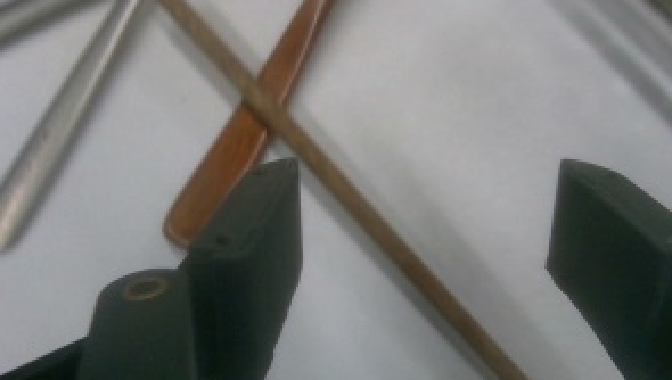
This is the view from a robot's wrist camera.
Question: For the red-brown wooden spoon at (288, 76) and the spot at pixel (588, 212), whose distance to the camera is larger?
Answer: the red-brown wooden spoon at (288, 76)

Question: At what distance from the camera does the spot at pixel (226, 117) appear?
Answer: 162 millimeters

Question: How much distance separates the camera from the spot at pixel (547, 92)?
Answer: 155 millimeters

